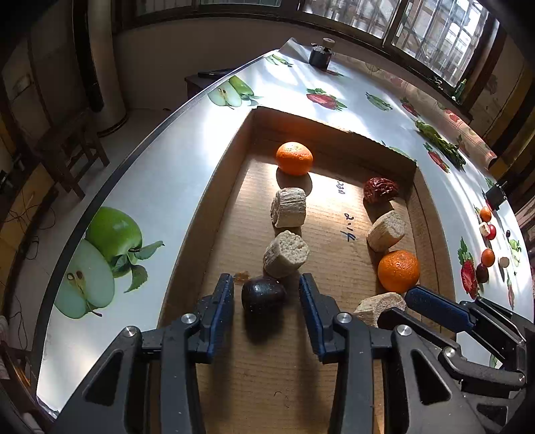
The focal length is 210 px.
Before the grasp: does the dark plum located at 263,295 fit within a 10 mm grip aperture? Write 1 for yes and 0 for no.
0
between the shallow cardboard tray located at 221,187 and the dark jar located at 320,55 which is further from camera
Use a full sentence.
As for the shallow cardboard tray located at 221,187 and the dark jar located at 320,55, the farther away is the dark jar.
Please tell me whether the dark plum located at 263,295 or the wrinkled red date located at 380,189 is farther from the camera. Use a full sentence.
Between the dark plum located at 263,295 and the wrinkled red date located at 380,189, the one lying at greater depth is the wrinkled red date.
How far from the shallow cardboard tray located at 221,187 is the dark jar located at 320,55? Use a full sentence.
The shallow cardboard tray located at 221,187 lies at a distance from the dark jar located at 320,55 of about 522 mm.
